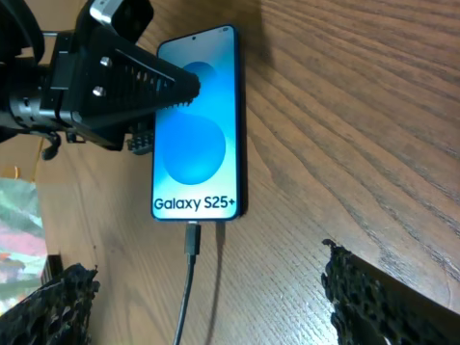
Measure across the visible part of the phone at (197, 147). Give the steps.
Physical size ≈ 15.9 cm
Edges: (197, 33), (197, 219)
Size in pixels = 219 - 33 = 186 px
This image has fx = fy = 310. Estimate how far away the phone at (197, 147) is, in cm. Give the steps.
Depth = focal length · physical size / size in pixels = 310 · 15.9 / 186 = 26.5 cm
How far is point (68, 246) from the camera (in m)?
0.541
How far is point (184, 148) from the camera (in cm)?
25.4
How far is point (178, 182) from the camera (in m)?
0.251
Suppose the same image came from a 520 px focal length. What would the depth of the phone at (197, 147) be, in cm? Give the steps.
Depth = focal length · physical size / size in pixels = 520 · 15.9 / 186 = 44.5 cm
